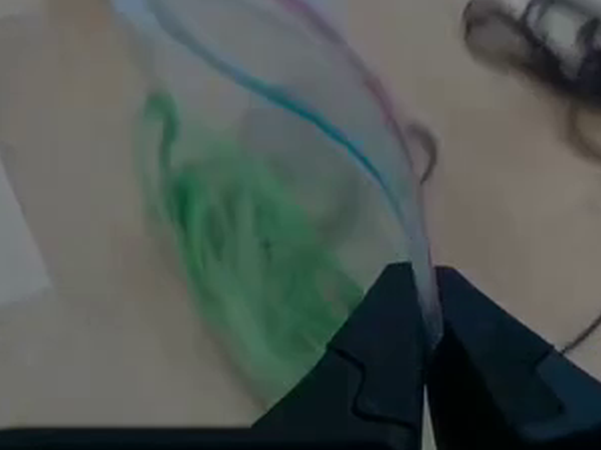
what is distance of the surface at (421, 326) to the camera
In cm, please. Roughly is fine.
8

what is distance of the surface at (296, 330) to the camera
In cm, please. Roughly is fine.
23

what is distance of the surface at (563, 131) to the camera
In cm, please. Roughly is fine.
29

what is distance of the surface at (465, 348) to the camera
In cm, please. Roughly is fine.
7

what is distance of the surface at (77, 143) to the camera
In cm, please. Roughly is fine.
27

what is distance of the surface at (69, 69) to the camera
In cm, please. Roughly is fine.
29

